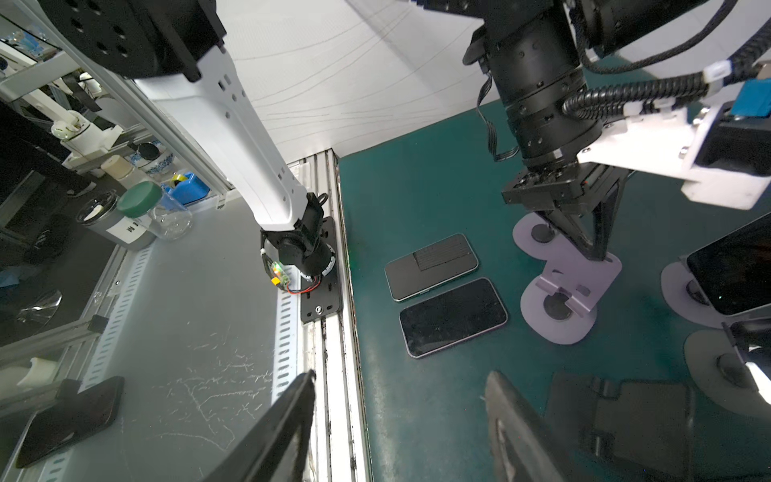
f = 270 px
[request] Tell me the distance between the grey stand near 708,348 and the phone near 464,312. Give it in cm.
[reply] 27.7 centimeters
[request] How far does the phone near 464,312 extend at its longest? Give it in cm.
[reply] 14.9 centimeters
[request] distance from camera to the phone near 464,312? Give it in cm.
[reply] 39.8 centimeters
